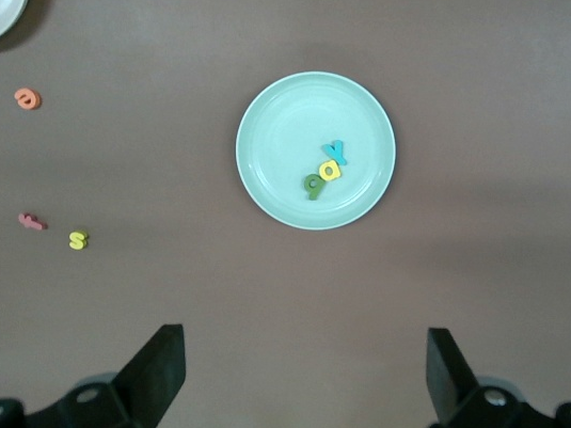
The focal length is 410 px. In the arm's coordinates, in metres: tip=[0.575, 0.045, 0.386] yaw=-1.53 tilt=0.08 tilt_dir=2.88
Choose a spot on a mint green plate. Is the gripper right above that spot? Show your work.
Mint green plate: pixel (308, 110)
Spot straight below the gripper: (332, 175)
Error right in the picture ≈ -0.029 m
Error up in the picture ≈ 0.083 m
Picture right, in the arm's axes = (cos(yaw), sin(yaw)) = (cos(-1.53), sin(-1.53)) = (0.041, -0.999)
Picture up, in the arm's axes = (-sin(yaw), cos(yaw)) = (0.999, 0.041)
Move = error right * picture right + error up * picture up = -0.029 * (0.041, -0.999) + 0.083 * (0.999, 0.041) = (0.082, 0.032) m
Target = tip + move = (0.575, 0.045) + (0.082, 0.032) = (0.657, 0.077) m
Length of the move = sqrt(0.082^2 + 0.032^2) = 0.088 m
Lined up (within 0.02 m)? 0.088 >= 0.02, so no
